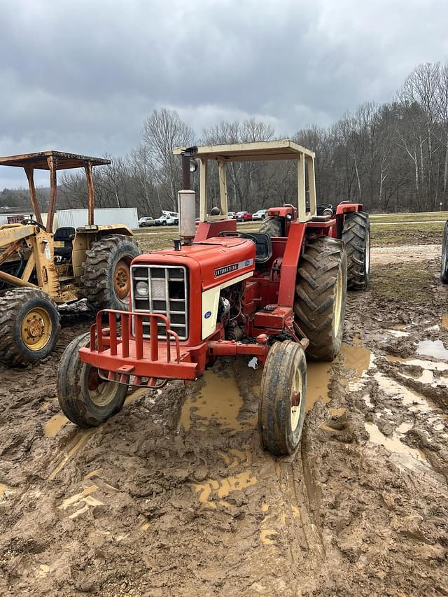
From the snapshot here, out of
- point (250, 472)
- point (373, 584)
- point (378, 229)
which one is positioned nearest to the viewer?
point (373, 584)

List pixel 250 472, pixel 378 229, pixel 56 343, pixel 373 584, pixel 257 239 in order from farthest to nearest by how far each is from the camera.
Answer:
1. pixel 378 229
2. pixel 56 343
3. pixel 257 239
4. pixel 250 472
5. pixel 373 584

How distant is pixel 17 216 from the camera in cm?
3172

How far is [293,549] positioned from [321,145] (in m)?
49.6

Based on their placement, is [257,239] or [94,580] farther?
[257,239]

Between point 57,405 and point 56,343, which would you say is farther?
point 56,343

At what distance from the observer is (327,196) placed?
4572 centimetres

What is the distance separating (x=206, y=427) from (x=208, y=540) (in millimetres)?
1314

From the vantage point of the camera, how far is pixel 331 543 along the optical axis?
94.4 inches

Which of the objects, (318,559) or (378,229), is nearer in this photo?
(318,559)

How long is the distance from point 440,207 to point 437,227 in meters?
20.8

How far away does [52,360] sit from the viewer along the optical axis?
551cm

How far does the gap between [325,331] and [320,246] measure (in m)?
1.02

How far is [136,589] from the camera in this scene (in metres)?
2.14

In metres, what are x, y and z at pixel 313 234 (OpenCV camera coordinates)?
(1.13, -0.81, 5.36)

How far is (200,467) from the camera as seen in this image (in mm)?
3176

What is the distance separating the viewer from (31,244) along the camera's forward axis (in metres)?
6.20

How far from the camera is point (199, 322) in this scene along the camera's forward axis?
3.39 m

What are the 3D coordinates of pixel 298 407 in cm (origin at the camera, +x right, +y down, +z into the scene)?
(61, 89, 348)

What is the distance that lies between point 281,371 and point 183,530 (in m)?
1.24

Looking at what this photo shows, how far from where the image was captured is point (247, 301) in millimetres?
4594

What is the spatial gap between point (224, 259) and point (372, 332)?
3.22 meters

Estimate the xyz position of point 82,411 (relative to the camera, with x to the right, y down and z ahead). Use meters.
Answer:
(-1.18, 0.95, 3.57)
